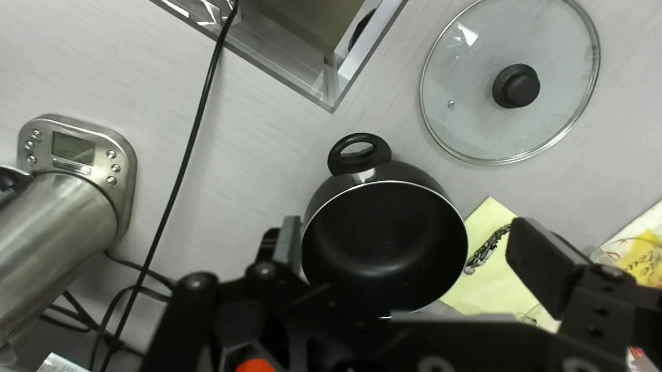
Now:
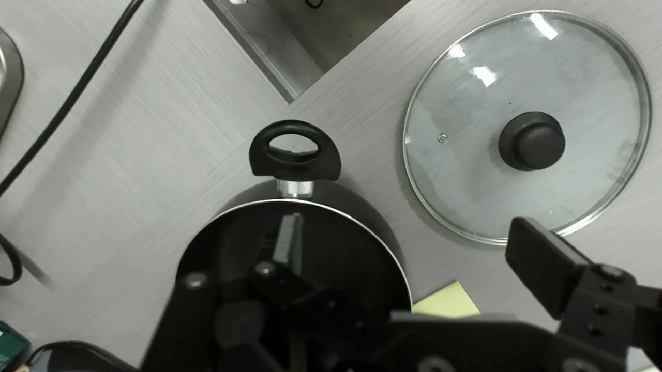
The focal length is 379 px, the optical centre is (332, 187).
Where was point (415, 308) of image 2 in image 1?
[465, 223]
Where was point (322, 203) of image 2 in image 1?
[386, 180]
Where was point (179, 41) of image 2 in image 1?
[240, 96]
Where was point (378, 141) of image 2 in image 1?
[404, 119]
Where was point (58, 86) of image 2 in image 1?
[162, 155]
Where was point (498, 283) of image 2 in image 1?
[520, 189]
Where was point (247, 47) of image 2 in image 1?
[290, 84]
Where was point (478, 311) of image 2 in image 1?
[510, 213]
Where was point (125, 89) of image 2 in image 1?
[211, 142]
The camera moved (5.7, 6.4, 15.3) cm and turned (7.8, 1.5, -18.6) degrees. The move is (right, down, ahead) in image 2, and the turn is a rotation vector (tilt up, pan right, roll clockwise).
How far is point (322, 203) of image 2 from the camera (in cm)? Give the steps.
Match in image 1: (386, 180)
Lens distortion: small
Corrected for the turn = (386, 180) rotated by (-7.8, -1.5, 18.6) degrees = (368, 247)
Parallax in x = 368 - 322 = 46 px
Pixels from centre = 368 - 332 = 36 px
Depth = (focal length · move right - pixels from centre · move ahead) / parallax = (379 · 5.7 - 36 · 15.3) / 46 = (2160.3 - 550.8) / 46 = 1609.5 / 46 = 35.0 cm
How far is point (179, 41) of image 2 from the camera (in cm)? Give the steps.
Match in image 1: (240, 96)
Lens distortion: small
Corrected for the turn = (240, 96) rotated by (-7.8, -1.5, 18.6) degrees = (257, 123)
Parallax in y = 123 - 41 = 82 px
Pixels from centre = 123 - 187 = -64 px
Depth = (focal length · move down - pixels from centre · move ahead) / parallax = (379 · 6.4 - (-64) · 15.3) / 82 = (2425.6 - (-979.2)) / 82 = 3404.8 / 82 = 41.5 cm
